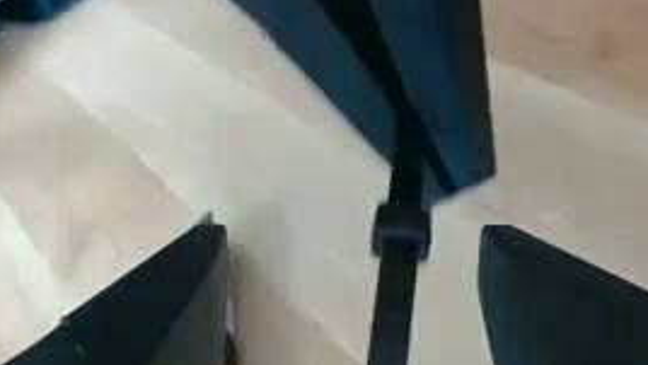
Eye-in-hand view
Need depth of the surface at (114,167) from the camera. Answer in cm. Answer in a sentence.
Looking through the camera, the surface at (114,167) is about 27.6 cm away.
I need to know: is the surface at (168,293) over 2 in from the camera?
Yes.
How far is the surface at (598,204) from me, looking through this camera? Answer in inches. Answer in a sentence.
From the lens, the surface at (598,204) is about 7.1 in away.
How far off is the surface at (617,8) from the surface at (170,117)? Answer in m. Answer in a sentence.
The distance separating the surface at (170,117) and the surface at (617,8) is roughly 0.152 m.
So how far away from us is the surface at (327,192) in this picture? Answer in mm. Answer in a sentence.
Seen from the camera, the surface at (327,192) lies at a depth of 222 mm.
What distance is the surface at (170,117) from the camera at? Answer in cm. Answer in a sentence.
From the viewpoint of this photo, the surface at (170,117) is 27.8 cm away.
